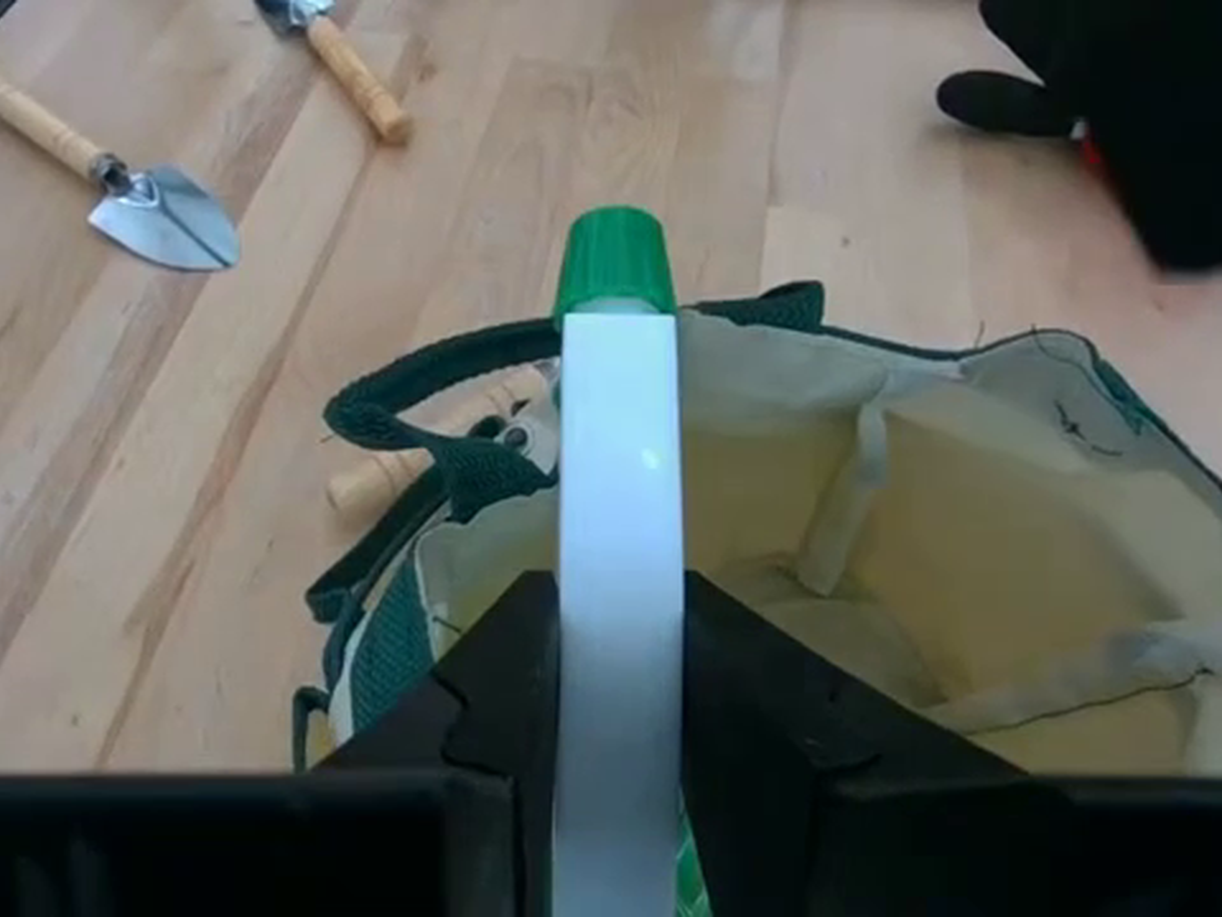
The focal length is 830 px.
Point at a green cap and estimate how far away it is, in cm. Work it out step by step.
Position in the image: (617, 268)
Edges: (562, 264), (666, 257)
Span in the image = √((666 − 562)² + (264 − 257)²) = 104 px
Real span ≈ 1.5 cm
Distance from the camera = focal length × real span ÷ span in the image = 830 × 1.5 ÷ 104 = 12.0 cm
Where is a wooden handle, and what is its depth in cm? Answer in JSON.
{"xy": [393, 123], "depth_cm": 39.7}
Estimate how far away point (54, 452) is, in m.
0.313
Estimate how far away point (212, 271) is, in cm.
36.1
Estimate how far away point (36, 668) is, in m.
0.271
